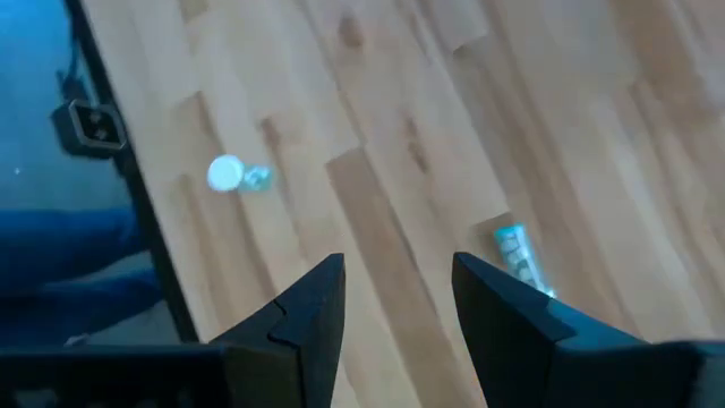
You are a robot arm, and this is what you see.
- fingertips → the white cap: 221 mm.
